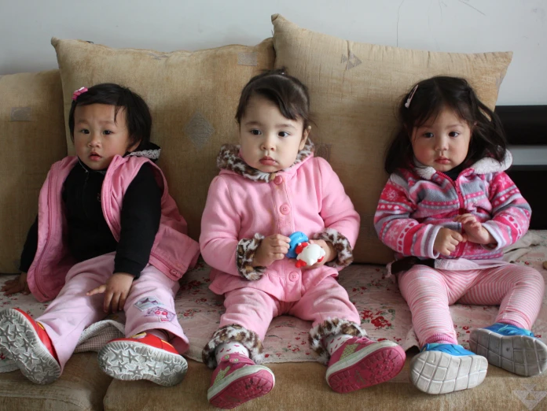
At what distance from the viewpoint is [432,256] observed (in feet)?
4.53

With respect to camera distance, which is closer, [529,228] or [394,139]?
[394,139]

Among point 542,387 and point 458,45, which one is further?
point 458,45

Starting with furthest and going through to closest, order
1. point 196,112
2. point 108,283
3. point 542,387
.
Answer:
point 196,112 > point 108,283 > point 542,387

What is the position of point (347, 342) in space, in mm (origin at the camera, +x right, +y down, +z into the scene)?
(155, 285, 1111)

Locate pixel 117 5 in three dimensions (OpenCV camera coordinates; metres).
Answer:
(-0.55, -0.71, 1.87)

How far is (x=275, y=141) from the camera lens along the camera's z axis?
1.38 metres

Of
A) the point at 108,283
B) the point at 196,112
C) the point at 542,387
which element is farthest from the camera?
the point at 196,112

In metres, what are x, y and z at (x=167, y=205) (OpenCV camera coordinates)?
(-0.32, 0.00, 1.61)

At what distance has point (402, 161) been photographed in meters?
1.50

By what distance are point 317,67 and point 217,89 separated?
0.31 meters

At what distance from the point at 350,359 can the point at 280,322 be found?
1.09 feet

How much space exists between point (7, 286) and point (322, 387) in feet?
3.41

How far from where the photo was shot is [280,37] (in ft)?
5.27

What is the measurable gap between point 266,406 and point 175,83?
3.29ft

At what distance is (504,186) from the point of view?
1468mm

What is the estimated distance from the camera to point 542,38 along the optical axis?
1.77 m

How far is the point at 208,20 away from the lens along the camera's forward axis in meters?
1.86

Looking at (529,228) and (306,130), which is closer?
(306,130)

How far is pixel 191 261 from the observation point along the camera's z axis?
1.56 metres

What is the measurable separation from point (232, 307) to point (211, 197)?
0.33 metres

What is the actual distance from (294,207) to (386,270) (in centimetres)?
37

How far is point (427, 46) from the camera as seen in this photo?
1792 millimetres
